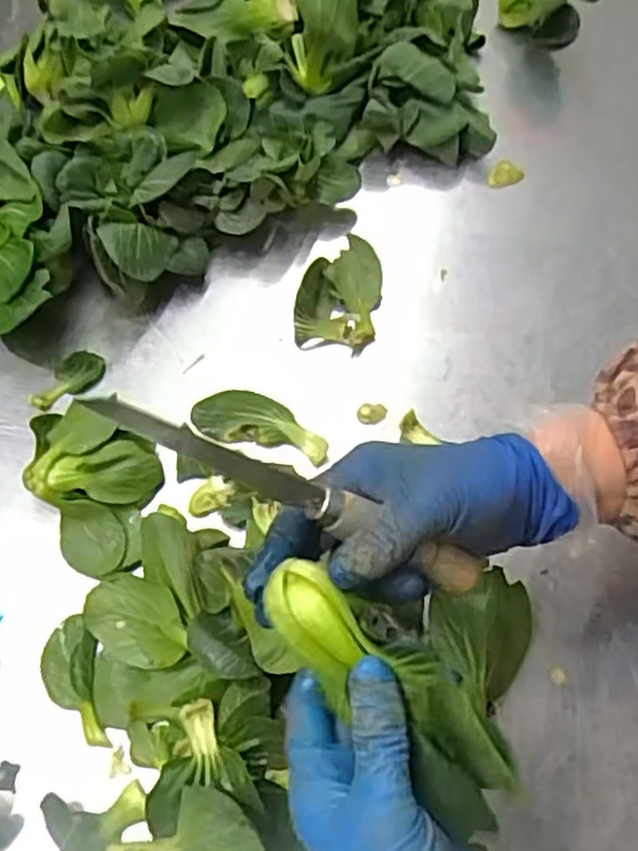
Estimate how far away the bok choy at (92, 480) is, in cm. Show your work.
Edge pixels: (92, 412), (94, 578)
True size ≈ 11.5 cm
Size in pixels = sqrt((94 - 92)^2 + (578 - 412)^2) = 166 px
Focal length ≈ 740 px
Depth = focal length * true size / size in pixels = 740 * 11.5 / 166 = 51.3 cm
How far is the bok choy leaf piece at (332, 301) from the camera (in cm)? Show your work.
Edge pixels: (353, 234), (353, 353)
True size ≈ 9.3 cm
Size in pixels = 353 - 234 = 119 px
Depth = focal length * true size / size in pixels = 740 * 9.3 / 119 = 57.8 cm
